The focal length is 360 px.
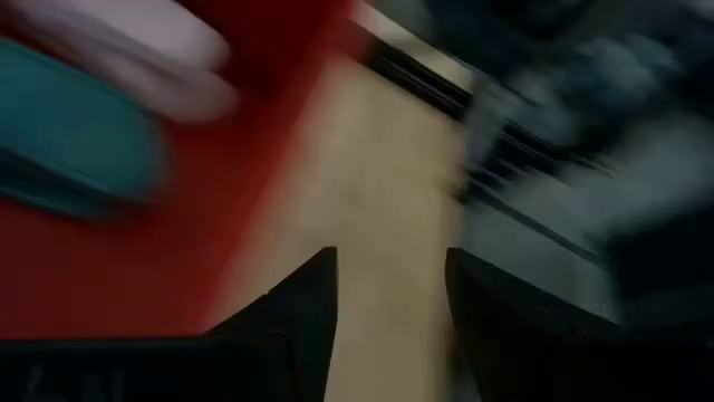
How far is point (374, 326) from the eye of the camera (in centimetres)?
45.4

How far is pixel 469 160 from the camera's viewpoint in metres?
0.686

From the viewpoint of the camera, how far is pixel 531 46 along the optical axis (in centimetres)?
57.1

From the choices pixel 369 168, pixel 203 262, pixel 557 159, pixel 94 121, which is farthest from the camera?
pixel 557 159

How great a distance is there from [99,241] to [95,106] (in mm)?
132

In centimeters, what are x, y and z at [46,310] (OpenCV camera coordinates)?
(-27.9, 9.5, 31.8)

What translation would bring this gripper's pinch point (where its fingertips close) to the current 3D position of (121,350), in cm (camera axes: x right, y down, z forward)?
(-3.3, -0.5, -7.5)

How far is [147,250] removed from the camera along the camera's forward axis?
37.4 cm

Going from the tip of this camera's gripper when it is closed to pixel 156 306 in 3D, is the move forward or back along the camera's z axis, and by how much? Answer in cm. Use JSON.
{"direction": "forward", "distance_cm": 24.7}

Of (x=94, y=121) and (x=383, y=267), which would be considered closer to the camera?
(x=94, y=121)

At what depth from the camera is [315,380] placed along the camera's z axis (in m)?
0.077

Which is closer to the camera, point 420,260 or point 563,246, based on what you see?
point 420,260

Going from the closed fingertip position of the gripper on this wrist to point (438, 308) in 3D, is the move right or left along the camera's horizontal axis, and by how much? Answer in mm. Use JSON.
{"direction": "right", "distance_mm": 102}

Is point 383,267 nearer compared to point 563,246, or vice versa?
point 383,267

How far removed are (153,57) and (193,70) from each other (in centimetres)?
3.9

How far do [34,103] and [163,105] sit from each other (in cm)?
12.2

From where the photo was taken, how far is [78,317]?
32.6 cm

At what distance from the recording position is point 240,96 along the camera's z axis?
1.654 feet

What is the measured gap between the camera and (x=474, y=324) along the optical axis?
8.5 centimetres

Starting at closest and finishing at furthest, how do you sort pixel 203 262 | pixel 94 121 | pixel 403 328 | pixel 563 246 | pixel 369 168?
pixel 94 121 → pixel 203 262 → pixel 403 328 → pixel 369 168 → pixel 563 246

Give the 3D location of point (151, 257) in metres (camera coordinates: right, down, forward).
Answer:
(-0.216, 0.055, 0.372)

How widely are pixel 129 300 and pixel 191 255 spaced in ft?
0.230

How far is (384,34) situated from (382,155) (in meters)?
0.311

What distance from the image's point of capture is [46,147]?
30.3 centimetres

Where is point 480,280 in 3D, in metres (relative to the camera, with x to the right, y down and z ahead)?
(0.027, 0.017, 0.082)

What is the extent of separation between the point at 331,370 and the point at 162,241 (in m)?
0.233

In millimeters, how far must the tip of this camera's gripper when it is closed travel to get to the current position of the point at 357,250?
386
